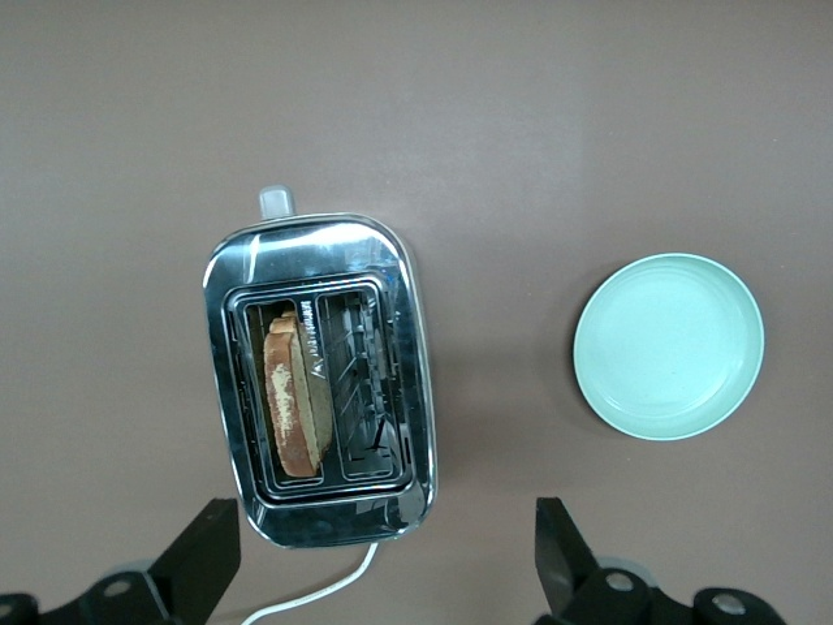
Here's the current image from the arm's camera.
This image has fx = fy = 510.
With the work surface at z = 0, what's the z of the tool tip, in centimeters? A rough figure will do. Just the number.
38

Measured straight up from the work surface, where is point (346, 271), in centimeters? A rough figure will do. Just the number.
18

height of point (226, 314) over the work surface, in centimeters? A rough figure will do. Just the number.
18

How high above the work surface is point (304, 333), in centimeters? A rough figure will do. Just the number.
18

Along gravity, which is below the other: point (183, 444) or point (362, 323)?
point (183, 444)

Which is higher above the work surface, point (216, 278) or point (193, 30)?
point (216, 278)

